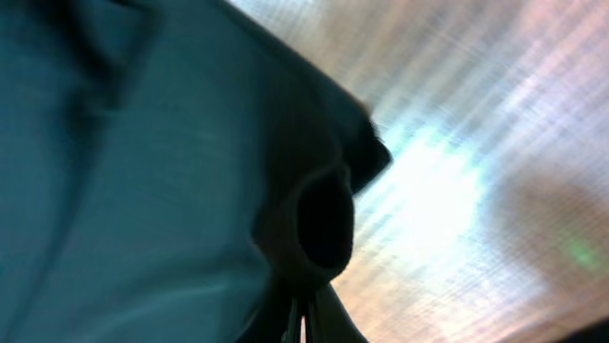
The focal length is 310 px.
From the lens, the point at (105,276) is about 189 mm away.
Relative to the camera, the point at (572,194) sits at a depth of 135 mm.
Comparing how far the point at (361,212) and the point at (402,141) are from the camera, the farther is the point at (361,212).
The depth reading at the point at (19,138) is 148 mm.
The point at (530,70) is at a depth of 112 mm.
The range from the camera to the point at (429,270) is 165 mm.
